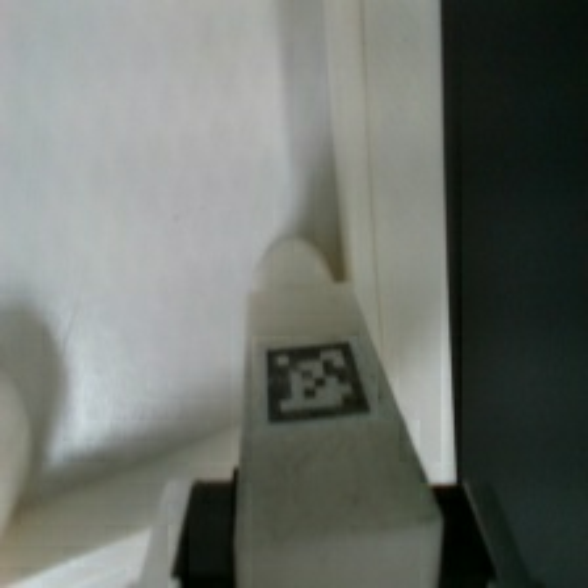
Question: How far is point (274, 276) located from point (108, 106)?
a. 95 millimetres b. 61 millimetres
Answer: b

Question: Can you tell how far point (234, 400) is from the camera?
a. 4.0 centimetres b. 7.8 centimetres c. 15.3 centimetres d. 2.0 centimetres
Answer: c

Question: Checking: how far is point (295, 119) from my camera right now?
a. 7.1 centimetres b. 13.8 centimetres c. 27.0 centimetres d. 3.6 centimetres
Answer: b

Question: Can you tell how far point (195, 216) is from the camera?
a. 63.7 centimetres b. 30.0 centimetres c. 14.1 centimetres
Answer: c

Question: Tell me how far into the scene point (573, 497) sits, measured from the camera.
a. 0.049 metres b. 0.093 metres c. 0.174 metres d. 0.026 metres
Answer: c

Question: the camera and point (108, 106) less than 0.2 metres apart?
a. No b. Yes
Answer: b

